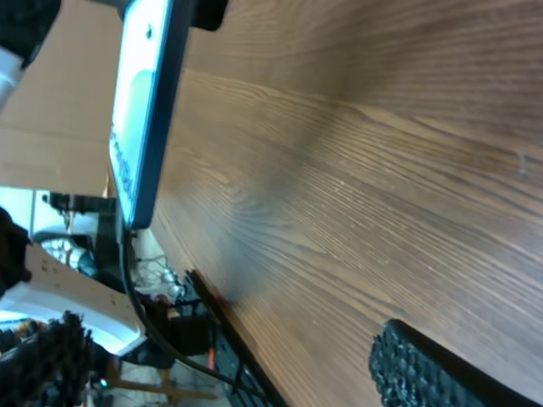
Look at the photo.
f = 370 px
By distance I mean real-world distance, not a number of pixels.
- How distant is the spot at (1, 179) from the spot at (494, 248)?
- 100.1 centimeters
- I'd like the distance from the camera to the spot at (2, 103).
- 23.7 centimeters
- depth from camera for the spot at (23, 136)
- 83.1 centimeters
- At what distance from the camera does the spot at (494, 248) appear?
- 28.0 centimeters
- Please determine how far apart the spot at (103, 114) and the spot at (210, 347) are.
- 65.3 centimeters
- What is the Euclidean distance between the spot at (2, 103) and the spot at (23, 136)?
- 72.9 centimeters
